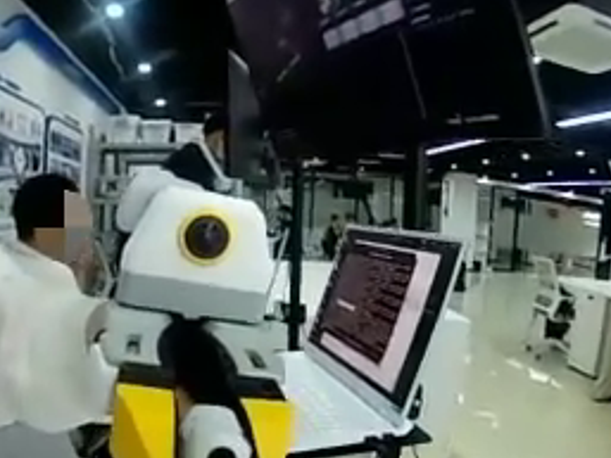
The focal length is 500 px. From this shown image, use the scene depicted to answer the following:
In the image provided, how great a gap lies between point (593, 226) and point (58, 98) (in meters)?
5.774

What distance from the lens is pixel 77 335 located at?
0.952 feet

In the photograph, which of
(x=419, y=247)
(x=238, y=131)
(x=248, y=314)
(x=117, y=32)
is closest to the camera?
(x=248, y=314)

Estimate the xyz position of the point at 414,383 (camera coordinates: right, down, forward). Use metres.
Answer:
(0.136, 0.183, 0.577)

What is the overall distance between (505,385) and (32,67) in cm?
403.1

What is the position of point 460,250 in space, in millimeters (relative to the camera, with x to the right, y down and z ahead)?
(188, 21, 588)

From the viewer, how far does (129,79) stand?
14.321 feet

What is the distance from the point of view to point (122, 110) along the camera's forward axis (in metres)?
4.509

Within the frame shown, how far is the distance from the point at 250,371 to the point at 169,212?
0.296ft

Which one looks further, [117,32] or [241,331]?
[117,32]

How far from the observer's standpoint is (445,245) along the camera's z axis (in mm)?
617

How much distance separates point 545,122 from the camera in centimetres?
44.4

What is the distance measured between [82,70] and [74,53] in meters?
0.192

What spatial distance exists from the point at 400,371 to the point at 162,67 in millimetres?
4333

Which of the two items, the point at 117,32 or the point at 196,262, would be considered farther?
the point at 117,32

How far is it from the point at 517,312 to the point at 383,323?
4997mm

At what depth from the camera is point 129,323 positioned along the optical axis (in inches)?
8.71

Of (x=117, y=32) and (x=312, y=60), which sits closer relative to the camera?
(x=312, y=60)

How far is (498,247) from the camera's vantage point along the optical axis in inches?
225.14

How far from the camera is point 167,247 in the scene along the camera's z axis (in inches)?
9.42

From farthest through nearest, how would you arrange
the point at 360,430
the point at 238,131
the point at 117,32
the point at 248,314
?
1. the point at 117,32
2. the point at 238,131
3. the point at 360,430
4. the point at 248,314

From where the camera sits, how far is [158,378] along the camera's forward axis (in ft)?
0.567

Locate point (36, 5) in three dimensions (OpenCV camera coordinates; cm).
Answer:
(-162.8, -152.2, 264.9)
